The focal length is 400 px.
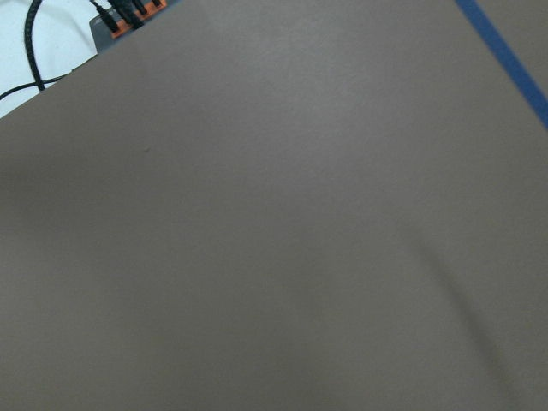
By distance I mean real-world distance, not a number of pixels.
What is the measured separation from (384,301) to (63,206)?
0.210 metres

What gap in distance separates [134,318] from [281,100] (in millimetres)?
162

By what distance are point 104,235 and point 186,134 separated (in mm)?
83

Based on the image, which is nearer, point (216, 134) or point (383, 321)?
point (383, 321)

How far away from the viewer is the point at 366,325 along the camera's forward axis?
221 millimetres

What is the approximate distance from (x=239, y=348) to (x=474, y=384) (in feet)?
0.421

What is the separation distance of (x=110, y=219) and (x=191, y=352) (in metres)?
0.098

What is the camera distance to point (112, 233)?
252 mm

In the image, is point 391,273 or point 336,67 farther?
point 336,67

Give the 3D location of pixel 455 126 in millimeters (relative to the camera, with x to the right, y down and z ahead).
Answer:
(105, -45, 230)

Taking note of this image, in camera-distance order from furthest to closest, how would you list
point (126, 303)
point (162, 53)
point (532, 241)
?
point (162, 53), point (126, 303), point (532, 241)

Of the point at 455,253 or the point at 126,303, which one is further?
the point at 126,303

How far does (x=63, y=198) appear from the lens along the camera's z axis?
26.0 cm

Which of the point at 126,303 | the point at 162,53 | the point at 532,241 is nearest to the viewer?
the point at 532,241

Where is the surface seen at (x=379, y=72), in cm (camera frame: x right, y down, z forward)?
(6.4, -8.0, 24.1)

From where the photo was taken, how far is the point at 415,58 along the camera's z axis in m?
0.239

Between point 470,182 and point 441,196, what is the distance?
0.059 feet

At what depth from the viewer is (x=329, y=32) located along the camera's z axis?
250 mm

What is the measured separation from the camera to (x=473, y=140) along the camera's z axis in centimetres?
22.8

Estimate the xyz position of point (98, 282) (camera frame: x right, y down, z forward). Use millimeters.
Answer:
(-111, 49, 248)

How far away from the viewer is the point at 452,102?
232mm

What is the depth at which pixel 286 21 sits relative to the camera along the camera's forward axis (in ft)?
0.837

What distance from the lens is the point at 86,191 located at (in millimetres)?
259
